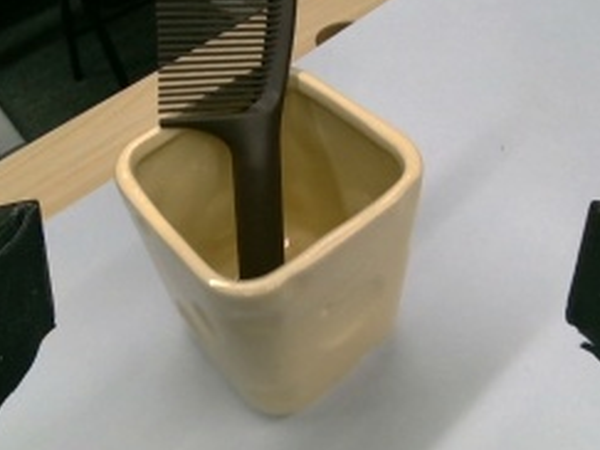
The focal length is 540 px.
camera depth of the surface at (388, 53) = 15.0 inches.
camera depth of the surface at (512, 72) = 14.2 inches.
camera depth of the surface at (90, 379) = 9.7 inches.
